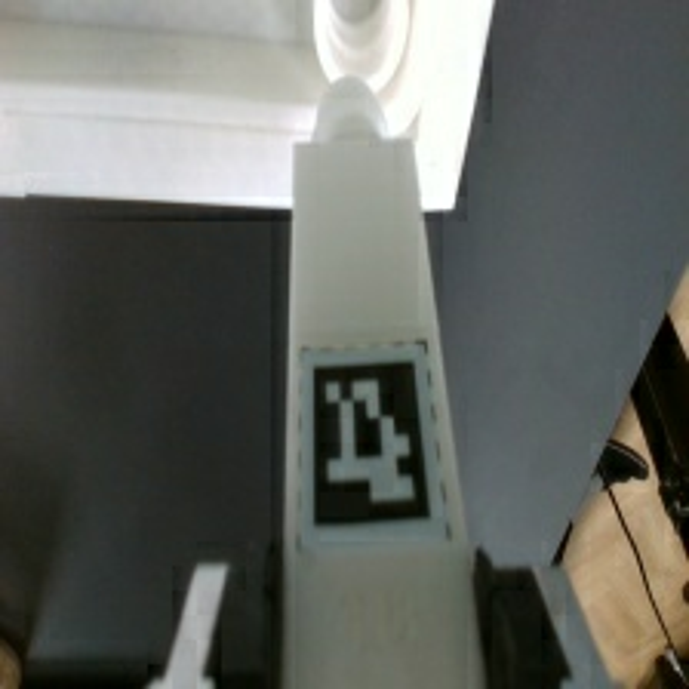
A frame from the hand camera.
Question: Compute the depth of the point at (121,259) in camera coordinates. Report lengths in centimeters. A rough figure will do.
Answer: The depth is 24 centimeters.

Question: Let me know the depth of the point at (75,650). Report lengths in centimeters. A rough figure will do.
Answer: It's about 40 centimeters away.

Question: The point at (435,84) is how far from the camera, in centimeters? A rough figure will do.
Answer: About 18 centimeters from the camera.

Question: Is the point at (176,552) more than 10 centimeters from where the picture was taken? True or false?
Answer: True

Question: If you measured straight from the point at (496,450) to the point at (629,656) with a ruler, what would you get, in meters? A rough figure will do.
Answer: It comes to 2.31 meters.

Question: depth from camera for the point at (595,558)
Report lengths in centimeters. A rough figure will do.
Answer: 176 centimeters or so.

